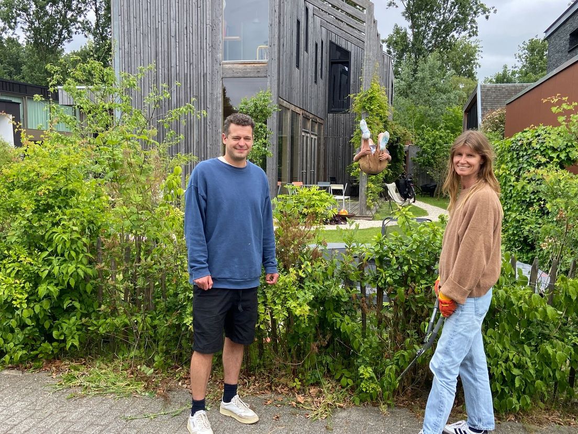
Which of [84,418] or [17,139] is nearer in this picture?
[84,418]

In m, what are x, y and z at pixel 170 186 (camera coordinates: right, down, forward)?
(-0.85, -0.22, 3.38)

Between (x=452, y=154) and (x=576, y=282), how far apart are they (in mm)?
1205

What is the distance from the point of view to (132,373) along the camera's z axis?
141 inches

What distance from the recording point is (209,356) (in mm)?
2842

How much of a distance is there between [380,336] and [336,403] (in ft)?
1.77

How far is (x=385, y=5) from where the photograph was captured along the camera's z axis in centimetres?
4125

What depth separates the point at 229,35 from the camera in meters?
13.8

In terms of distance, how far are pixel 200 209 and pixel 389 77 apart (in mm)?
23507

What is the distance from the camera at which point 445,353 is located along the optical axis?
2496mm

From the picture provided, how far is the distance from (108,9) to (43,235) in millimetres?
40283

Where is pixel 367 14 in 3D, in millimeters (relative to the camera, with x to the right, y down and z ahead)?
(2291, -5906, 13688)

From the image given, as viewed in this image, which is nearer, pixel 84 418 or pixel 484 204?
pixel 484 204

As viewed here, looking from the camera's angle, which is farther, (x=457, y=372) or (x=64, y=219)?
(x=64, y=219)

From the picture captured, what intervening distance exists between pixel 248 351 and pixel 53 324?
1567 millimetres

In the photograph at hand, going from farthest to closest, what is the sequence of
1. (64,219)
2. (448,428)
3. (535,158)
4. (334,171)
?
1. (334,171)
2. (535,158)
3. (64,219)
4. (448,428)

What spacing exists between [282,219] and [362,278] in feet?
2.27

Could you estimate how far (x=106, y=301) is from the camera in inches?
144

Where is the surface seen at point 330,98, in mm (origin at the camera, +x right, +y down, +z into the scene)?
(1898, -5384, 21328)

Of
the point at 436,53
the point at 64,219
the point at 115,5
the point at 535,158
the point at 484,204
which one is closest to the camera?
the point at 484,204

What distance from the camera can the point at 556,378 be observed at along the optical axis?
9.73 feet

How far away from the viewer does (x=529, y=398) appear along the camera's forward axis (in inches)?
115

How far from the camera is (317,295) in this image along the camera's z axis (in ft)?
10.4
